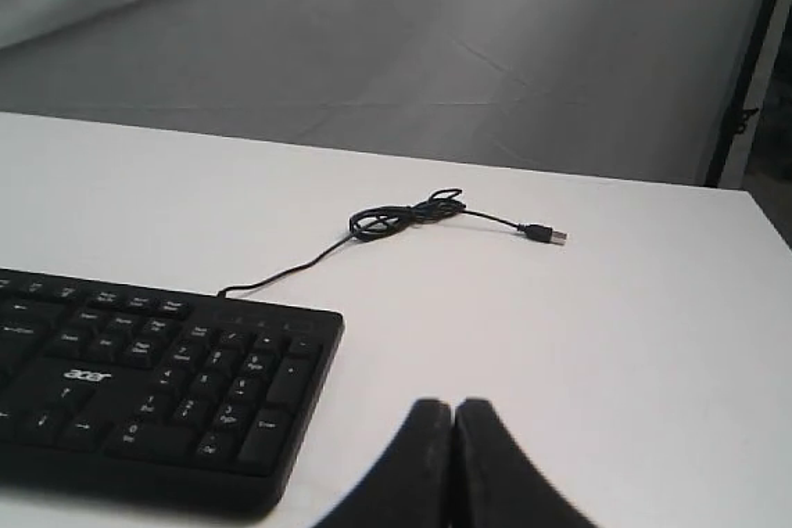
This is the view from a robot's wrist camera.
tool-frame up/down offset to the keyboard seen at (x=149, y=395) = Down: 9 cm
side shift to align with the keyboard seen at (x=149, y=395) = Left: 14 cm
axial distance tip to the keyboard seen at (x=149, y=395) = 20 cm
